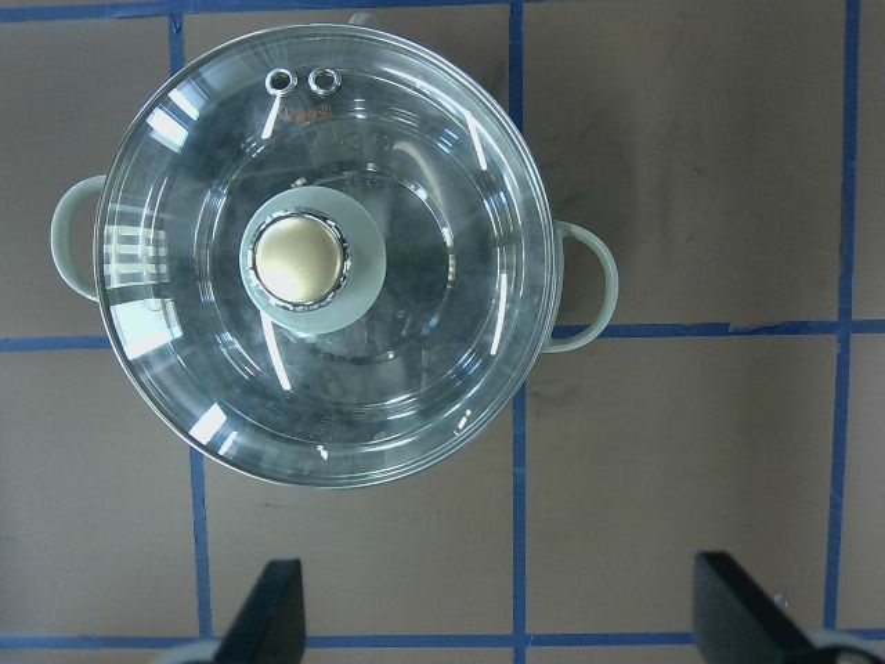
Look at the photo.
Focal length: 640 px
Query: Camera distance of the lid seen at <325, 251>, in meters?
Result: Looks like 0.272 meters.
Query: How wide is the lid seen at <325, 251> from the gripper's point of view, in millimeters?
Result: 239 millimeters
